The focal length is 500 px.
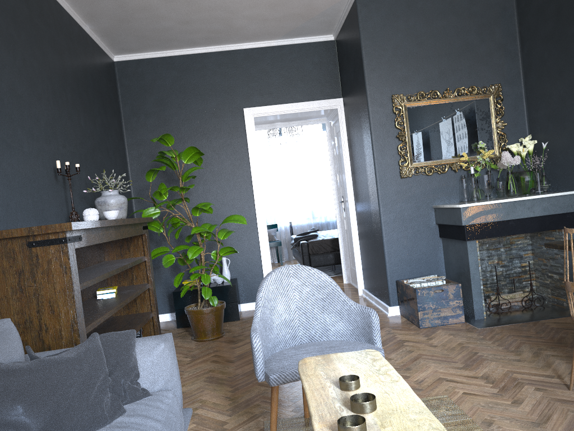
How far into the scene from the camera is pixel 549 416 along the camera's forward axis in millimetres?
2332

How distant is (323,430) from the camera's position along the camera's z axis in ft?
4.16

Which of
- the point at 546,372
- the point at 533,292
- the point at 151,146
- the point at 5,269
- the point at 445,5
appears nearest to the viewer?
the point at 5,269

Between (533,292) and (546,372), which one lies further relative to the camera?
(533,292)

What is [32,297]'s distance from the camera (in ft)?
7.93

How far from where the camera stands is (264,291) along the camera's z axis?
2488 mm

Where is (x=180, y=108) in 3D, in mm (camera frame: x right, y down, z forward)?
(-1194, -1296, 5588)

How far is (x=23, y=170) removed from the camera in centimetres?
299

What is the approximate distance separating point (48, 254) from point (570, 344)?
3213mm

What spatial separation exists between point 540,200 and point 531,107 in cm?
103

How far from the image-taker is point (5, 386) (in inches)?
62.3

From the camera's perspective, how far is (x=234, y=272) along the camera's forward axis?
5679 millimetres

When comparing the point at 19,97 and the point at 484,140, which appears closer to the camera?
the point at 19,97

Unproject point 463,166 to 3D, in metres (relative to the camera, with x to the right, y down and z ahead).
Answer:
(1.64, -0.53, 4.62)

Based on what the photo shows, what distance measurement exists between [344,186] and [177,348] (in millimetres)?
3058

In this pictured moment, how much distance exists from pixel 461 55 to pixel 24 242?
13.1ft

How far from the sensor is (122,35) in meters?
4.94

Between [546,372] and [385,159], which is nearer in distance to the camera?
[546,372]

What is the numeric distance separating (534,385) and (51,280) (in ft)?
8.47

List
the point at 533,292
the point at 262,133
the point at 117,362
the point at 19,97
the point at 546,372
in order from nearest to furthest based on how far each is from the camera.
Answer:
the point at 117,362, the point at 546,372, the point at 19,97, the point at 533,292, the point at 262,133

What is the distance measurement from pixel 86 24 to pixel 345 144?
290 cm

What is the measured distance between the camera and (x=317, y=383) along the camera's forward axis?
1.60m

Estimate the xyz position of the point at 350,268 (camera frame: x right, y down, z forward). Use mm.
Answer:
(840, 600, 6623)
